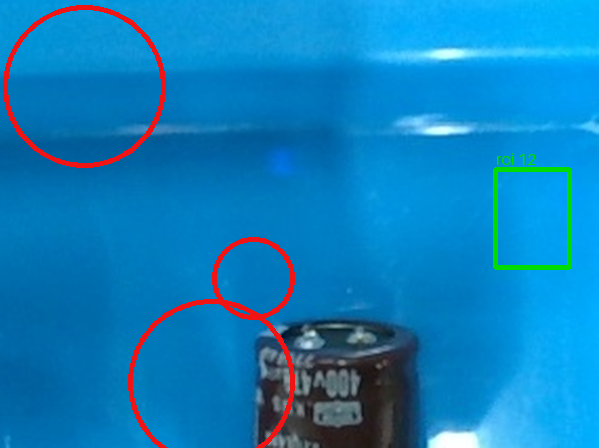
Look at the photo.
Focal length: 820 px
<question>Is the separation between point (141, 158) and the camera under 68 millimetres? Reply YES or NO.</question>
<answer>NO</answer>
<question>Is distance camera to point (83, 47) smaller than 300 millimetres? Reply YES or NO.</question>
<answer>YES</answer>
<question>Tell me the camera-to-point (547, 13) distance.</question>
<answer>approx. 128 millimetres</answer>
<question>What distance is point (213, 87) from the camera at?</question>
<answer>approx. 141 millimetres</answer>
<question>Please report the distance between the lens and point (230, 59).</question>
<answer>approx. 130 millimetres</answer>
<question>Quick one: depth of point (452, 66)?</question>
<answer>approx. 132 millimetres</answer>
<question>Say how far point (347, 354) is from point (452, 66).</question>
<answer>approx. 50 millimetres</answer>
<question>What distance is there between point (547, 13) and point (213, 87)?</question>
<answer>approx. 57 millimetres</answer>
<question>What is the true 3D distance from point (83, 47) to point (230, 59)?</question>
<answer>approx. 22 millimetres</answer>
